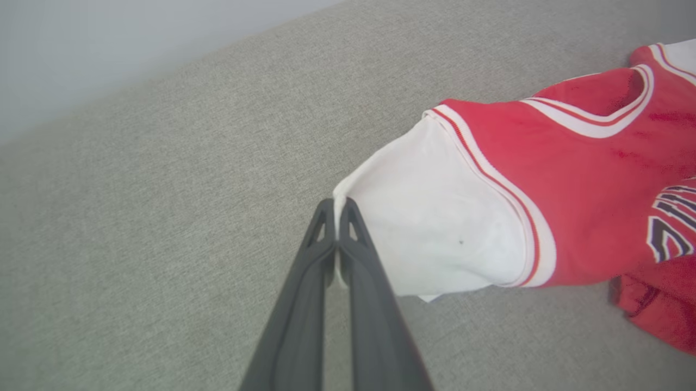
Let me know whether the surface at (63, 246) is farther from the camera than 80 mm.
yes
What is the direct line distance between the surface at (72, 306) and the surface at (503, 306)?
296 mm
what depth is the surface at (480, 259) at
145 mm
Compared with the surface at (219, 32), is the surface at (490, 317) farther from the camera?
no
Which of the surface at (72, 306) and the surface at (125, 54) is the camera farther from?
the surface at (125, 54)
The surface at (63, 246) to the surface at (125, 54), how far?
301 mm
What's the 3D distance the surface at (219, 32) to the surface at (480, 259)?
461 mm
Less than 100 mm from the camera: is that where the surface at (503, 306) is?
no
